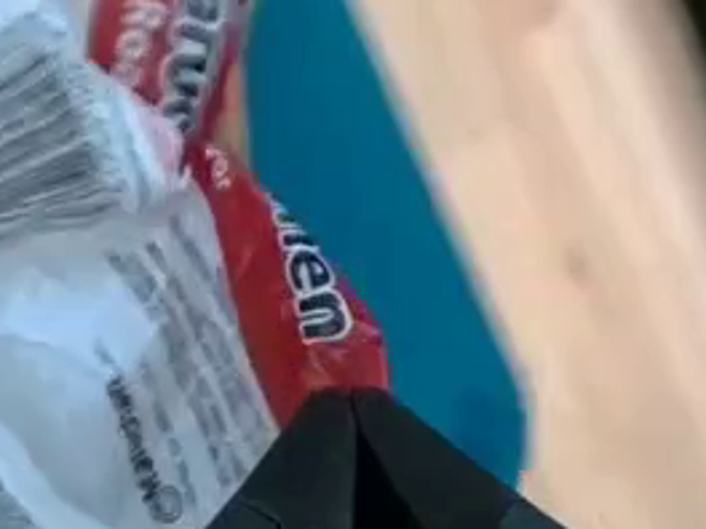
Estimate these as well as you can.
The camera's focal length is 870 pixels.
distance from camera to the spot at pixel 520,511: 0.074 meters
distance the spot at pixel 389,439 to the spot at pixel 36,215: 0.061 meters
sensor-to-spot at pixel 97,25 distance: 0.119 meters
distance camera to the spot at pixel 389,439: 0.089 meters
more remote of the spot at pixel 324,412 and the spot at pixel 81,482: The spot at pixel 81,482
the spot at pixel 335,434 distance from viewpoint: 0.090 meters
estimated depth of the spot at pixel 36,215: 0.118 meters
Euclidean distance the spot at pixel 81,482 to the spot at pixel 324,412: 0.044 meters
